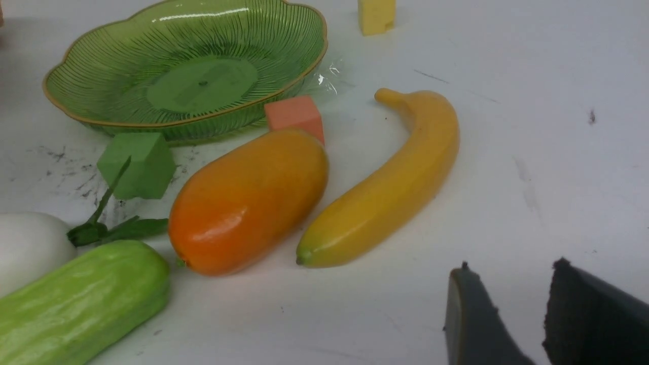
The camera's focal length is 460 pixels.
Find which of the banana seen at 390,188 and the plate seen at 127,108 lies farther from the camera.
the plate
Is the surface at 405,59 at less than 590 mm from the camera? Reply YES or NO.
YES
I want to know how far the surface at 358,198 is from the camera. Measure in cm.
27.0 cm
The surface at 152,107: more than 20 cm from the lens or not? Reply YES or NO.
YES
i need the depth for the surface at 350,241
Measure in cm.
25.7 cm
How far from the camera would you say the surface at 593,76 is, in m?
0.395 m
